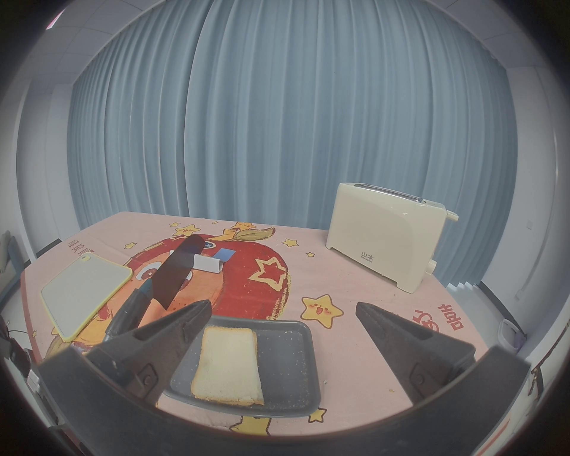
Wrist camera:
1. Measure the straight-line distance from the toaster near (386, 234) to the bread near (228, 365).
Approximately 29.1 cm.
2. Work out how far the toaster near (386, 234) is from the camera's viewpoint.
I'd estimate 24.2 cm.
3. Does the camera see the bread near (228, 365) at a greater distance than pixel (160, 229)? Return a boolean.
false
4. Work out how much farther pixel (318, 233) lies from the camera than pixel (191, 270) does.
Estimated 19.5 cm.
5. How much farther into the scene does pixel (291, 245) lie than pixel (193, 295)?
16.4 cm, approximately.
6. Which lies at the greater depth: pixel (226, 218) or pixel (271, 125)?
Pixel (226, 218), by depth.
